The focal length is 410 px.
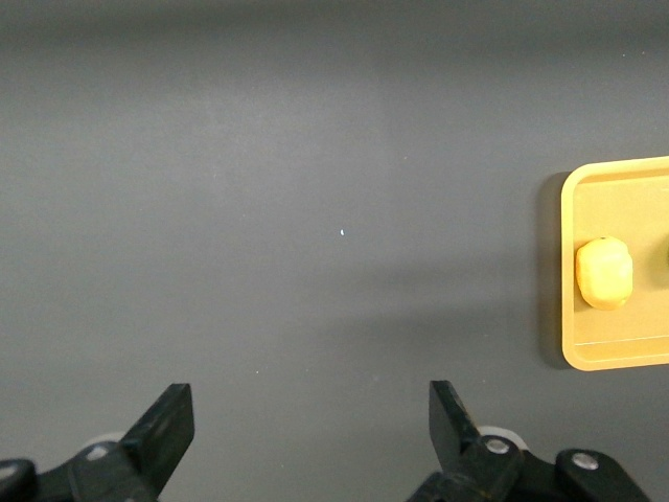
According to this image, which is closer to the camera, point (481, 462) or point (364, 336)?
point (481, 462)

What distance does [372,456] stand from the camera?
22.40 inches

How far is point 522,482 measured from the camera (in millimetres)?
99

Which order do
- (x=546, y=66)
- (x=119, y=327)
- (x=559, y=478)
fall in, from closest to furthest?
(x=559, y=478) → (x=546, y=66) → (x=119, y=327)

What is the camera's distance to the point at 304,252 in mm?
521

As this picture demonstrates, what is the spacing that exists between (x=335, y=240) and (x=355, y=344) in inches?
5.64

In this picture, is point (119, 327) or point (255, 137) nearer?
point (255, 137)

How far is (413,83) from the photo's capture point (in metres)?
0.489

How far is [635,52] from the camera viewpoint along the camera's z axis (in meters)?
0.486

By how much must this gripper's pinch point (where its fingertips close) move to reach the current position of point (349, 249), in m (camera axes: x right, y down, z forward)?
(0.026, -0.070, 0.357)

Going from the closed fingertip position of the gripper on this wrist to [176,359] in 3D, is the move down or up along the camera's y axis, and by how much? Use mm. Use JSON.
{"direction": "down", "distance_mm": 77}

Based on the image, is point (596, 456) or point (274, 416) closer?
point (596, 456)

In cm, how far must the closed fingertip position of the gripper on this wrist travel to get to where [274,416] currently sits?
43.2

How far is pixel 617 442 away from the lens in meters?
0.568

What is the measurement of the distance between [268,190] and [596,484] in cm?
46.3

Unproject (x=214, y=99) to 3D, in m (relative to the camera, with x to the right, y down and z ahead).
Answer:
(-0.149, -0.189, 0.490)

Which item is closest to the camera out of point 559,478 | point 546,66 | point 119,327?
point 559,478

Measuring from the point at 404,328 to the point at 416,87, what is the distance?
306 mm

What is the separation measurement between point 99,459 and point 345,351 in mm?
454

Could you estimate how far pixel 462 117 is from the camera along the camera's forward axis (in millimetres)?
496

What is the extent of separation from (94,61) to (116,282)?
272mm

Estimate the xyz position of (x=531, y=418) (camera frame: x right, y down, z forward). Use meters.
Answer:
(0.270, 0.228, 0.561)

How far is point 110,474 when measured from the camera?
9.5cm

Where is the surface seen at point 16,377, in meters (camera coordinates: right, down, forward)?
(-0.436, 0.165, 0.545)

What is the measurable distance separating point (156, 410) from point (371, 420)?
47.9 centimetres

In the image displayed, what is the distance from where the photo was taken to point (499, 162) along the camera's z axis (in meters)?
0.505

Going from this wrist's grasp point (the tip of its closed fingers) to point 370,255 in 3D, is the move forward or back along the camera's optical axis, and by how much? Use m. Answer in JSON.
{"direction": "forward", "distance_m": 0.358}
